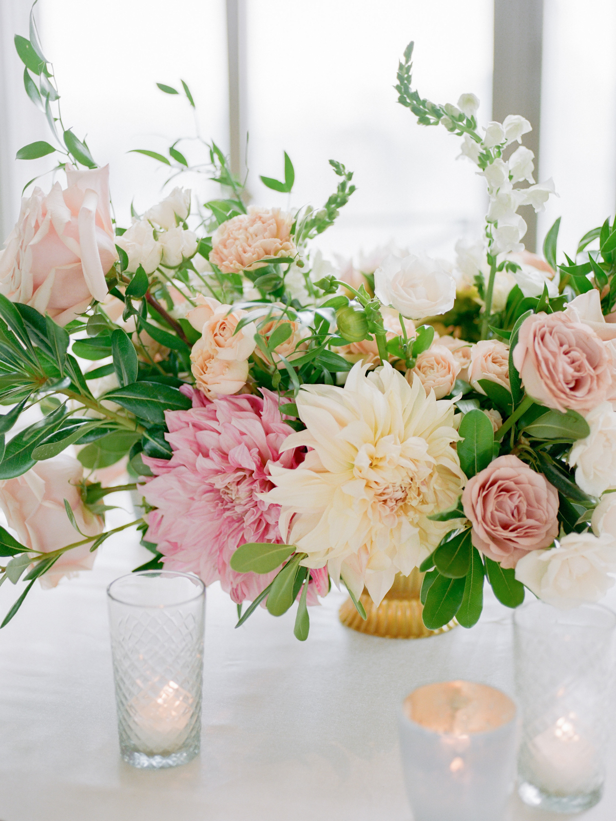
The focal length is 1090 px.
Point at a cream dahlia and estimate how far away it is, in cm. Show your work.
Position in the image: (368, 478)
Endpoints: (348, 586), (391, 366)
Span in pixels = sqrt((391 - 348)^2 + (586 - 366)^2) = 224 px
Real span ≈ 15.7 cm
Depth = focal length * real span / span in pixels = 1090 * 15.7 / 224 = 76.4 cm
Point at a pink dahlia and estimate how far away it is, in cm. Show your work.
Position in the image: (220, 489)
Endpoints: (224, 397), (224, 589)
Span in pixels = 589 - 397 = 192 px
Real span ≈ 14.5 cm
Depth = focal length * real span / span in pixels = 1090 * 14.5 / 192 = 82.3 cm
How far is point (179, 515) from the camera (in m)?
0.839
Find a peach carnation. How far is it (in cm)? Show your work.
Position in the image: (252, 240)
Endpoints: (209, 258), (292, 222)
Span in pixels = sqrt((292 - 209)^2 + (258 - 222)^2) = 90 px
Real span ≈ 7.2 cm
Depth = focal length * real span / span in pixels = 1090 * 7.2 / 90 = 87.2 cm
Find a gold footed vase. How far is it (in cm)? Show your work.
Position in the image: (392, 611)
Endpoints: (340, 617), (454, 619)
Span in pixels = sqrt((454 - 340)^2 + (619 - 617)^2) = 114 px
Real span ≈ 10.3 cm
Depth = focal length * real span / span in pixels = 1090 * 10.3 / 114 = 98.5 cm
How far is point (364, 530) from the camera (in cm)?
76.5
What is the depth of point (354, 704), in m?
0.876
